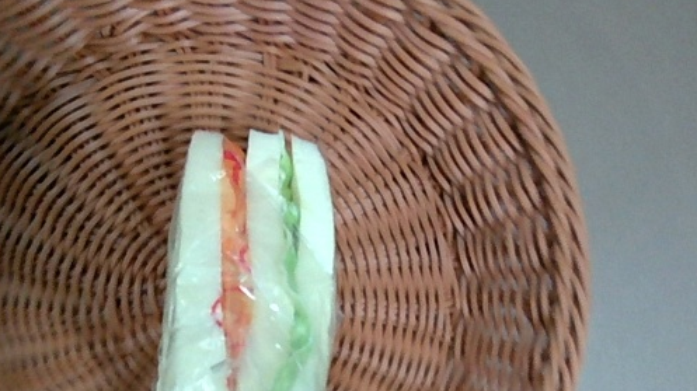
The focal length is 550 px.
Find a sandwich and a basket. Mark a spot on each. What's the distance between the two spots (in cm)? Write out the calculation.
Sandwich: pixel (250, 303), depth ≈ 13.7 cm
Basket: pixel (53, 53), depth ≈ 21.2 cm
Gap in the image plane ≈ 12.5 cm
Depth gap = 21.2 - 13.7 = 7.5 cm
Distance = √(gap in the image plane² + depth gap²) = √(12.5² + 7.5²) = 14.6 cm
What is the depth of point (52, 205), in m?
0.224
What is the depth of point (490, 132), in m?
0.211
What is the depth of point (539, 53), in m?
0.253
